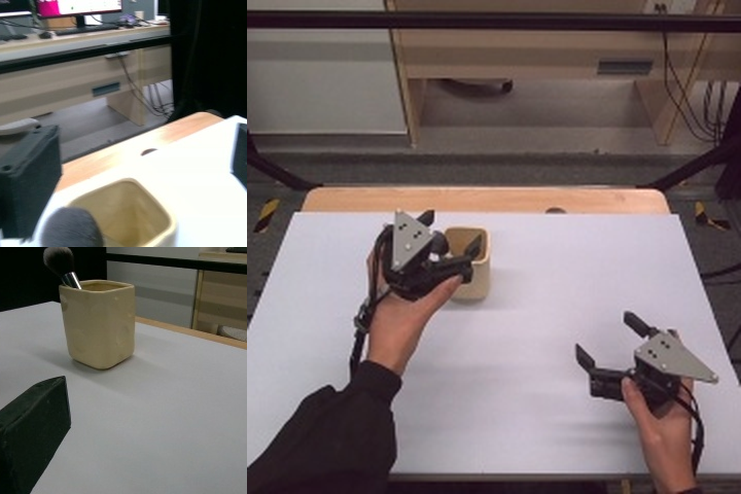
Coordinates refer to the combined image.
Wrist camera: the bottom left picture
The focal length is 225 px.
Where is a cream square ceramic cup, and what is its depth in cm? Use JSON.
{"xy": [97, 323], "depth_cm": 27.8}
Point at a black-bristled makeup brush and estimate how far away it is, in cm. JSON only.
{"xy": [60, 264], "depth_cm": 28.1}
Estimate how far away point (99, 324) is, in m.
0.28
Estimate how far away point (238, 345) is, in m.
0.48
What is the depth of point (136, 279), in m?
1.66
